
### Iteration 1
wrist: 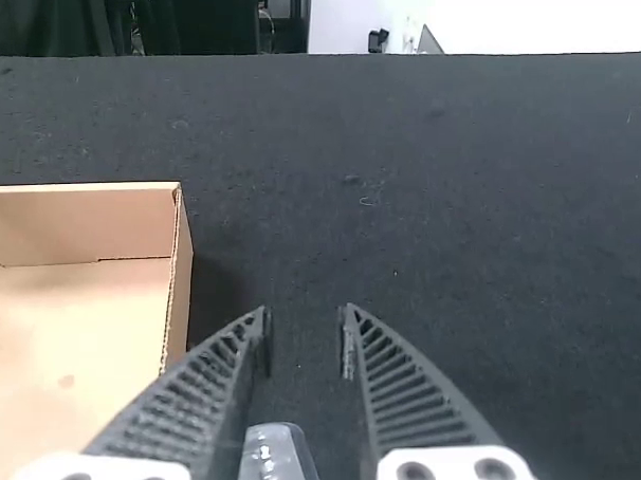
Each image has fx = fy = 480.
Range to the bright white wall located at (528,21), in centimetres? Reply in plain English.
The distance from the camera to the bright white wall located at (528,21) is 83.3 cm.
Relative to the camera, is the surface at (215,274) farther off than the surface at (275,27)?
No

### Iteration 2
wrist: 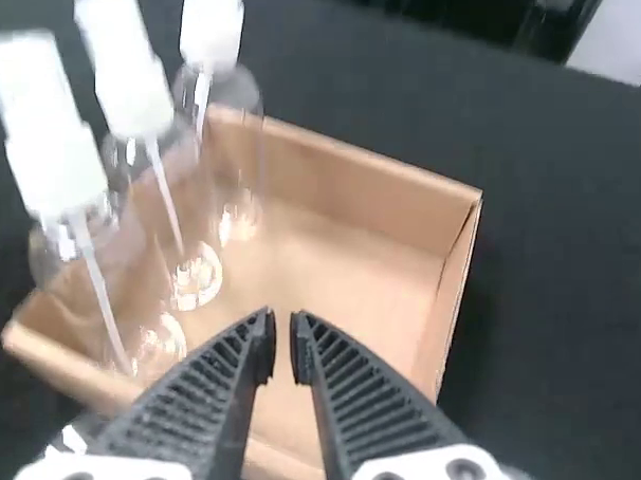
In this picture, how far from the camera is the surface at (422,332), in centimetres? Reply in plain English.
The estimated depth of the surface at (422,332) from the camera is 24.0 cm.
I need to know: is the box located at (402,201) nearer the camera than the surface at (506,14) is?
Yes
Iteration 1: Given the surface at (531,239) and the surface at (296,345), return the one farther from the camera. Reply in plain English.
As for the surface at (531,239) and the surface at (296,345), the farther away is the surface at (531,239).
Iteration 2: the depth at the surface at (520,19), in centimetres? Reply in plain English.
The depth of the surface at (520,19) is 109.8 cm.

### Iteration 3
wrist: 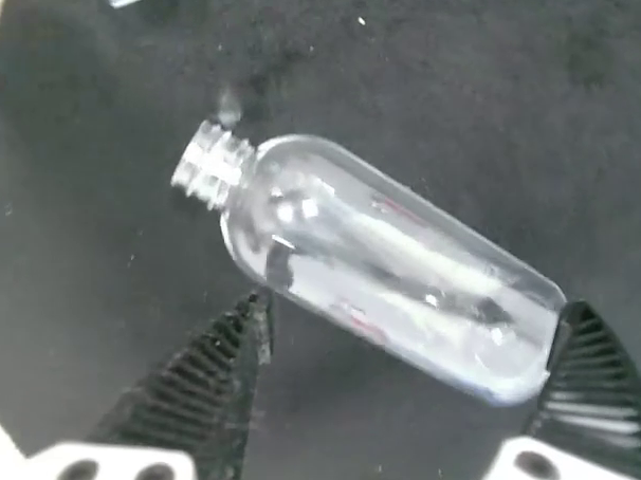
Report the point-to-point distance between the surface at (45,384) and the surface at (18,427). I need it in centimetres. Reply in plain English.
The segment joining the surface at (45,384) and the surface at (18,427) has a length of 2.7 cm.
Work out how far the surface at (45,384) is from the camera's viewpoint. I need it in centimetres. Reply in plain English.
The distance between the lens and the surface at (45,384) is 17.4 cm.
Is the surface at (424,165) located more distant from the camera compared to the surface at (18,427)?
No

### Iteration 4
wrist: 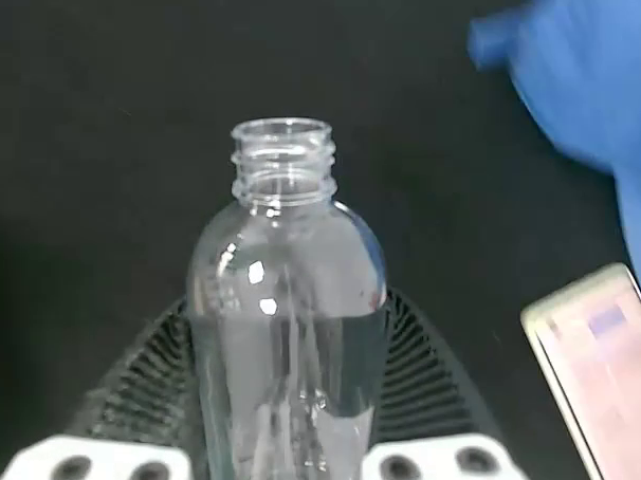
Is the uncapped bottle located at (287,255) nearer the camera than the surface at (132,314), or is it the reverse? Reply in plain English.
Of the two, the uncapped bottle located at (287,255) and the surface at (132,314), the one nearest the camera is the uncapped bottle located at (287,255).
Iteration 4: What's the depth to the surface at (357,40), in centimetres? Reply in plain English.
The depth of the surface at (357,40) is 28.9 cm.
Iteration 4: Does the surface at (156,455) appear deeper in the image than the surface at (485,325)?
No
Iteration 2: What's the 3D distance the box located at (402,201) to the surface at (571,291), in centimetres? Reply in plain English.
From the box located at (402,201) to the surface at (571,291) it is 10.3 cm.
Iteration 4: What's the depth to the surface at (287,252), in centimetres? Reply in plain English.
Relative to the camera, the surface at (287,252) sits at a depth of 10.7 cm.
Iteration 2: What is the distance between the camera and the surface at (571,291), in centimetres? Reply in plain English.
Seen from the camera, the surface at (571,291) lies at a depth of 25.9 cm.
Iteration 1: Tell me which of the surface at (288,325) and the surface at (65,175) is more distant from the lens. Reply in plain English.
Between the surface at (288,325) and the surface at (65,175), the one lying at greater depth is the surface at (65,175).
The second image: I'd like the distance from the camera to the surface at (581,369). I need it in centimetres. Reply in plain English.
The distance between the camera and the surface at (581,369) comes out to 23.6 cm.
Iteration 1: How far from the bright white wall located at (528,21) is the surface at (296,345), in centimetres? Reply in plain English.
The straight-line distance between the surface at (296,345) and the bright white wall located at (528,21) is 81.9 cm.
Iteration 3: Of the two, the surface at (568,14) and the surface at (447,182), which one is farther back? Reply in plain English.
Measured from the camera, the farther of the surface at (568,14) and the surface at (447,182) is the surface at (447,182).
